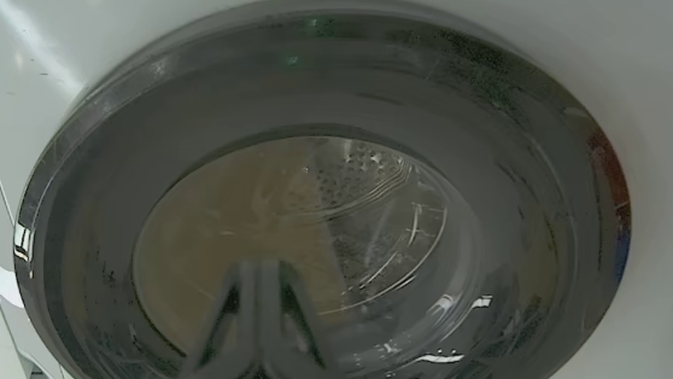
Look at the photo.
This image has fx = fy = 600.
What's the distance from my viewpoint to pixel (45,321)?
I'd say 18.4 inches.
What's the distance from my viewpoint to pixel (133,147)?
I'd say 15.3 inches.
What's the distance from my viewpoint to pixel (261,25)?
I'd say 13.8 inches.
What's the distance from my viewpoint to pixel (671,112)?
I'd say 18.5 inches.
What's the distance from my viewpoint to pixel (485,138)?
I'd say 16.5 inches.
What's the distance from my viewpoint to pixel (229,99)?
I'd say 14.9 inches.
